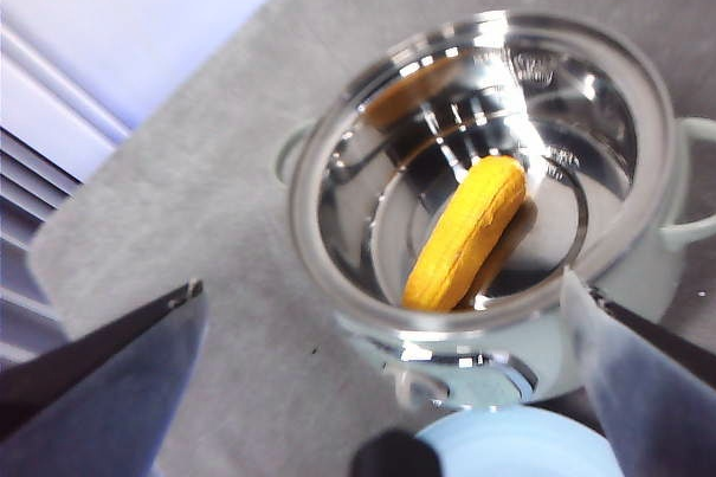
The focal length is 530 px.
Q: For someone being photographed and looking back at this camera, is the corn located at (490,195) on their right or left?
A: left
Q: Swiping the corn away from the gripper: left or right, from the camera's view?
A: right
